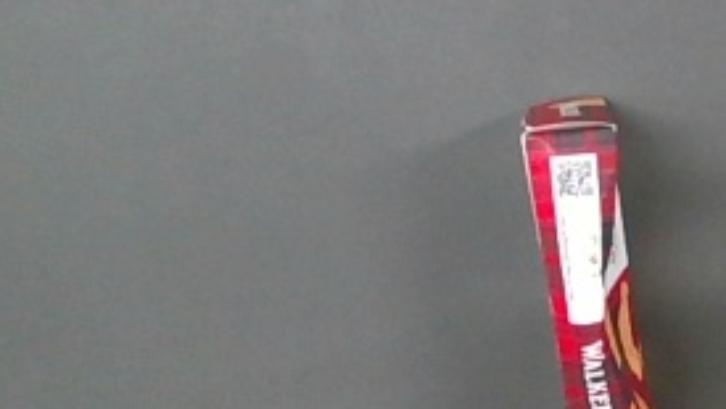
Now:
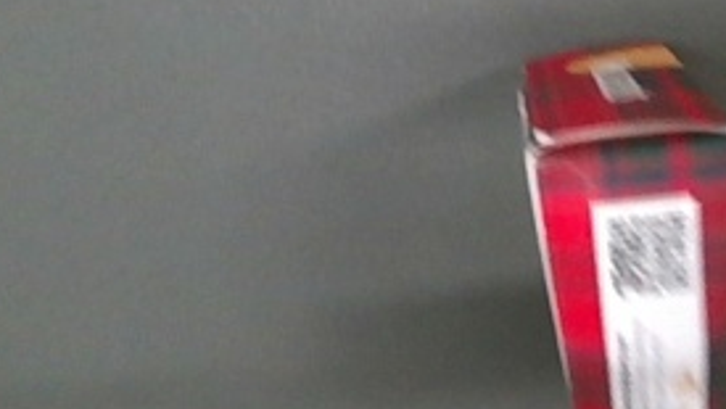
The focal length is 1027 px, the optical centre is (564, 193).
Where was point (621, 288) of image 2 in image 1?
[562, 194]
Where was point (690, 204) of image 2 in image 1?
[593, 156]
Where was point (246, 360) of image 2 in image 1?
[369, 276]
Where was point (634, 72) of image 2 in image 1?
[580, 107]
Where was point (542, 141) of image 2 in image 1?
[528, 129]
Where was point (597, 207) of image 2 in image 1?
[552, 158]
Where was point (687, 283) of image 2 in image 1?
[592, 192]
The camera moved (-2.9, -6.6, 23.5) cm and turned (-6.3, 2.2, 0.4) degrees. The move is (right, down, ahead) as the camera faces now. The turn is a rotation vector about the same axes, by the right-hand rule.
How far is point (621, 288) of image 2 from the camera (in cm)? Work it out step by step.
Match in image 1: (562, 194)
Lens distortion: small
Without the rotation = (562, 194) rotated by (6.3, -2.2, -0.4) degrees = (522, 81)
Shift in y = 81 - 288 = -207 px
Pixels from centre = 81 - 193 = -112 px
Depth = (focal length * move down - pixels from centre * move ahead) / shift = (1027 * (-6.6) - (-112) * 23.5) / (-207) = (-6778.2 - (-2632)) / (-207) = -4146.2 / (-207) = 20.0 cm
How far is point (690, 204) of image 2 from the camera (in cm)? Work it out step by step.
Match in image 1: (593, 156)
Lens distortion: small
Without the rotation = (593, 156) rotated by (6.3, -2.2, -0.4) degrees = (553, 42)
Shift in y = 42 - 204 = -162 px
Pixels from centre = 42 - 193 = -151 px
Depth = (focal length * move down - pixels from centre * move ahead) / shift = (1027 * (-6.6) - (-151) * 23.5) / (-162) = (-6778.2 - (-3548.5)) / (-162) = -3229.7 / (-162) = 19.9 cm
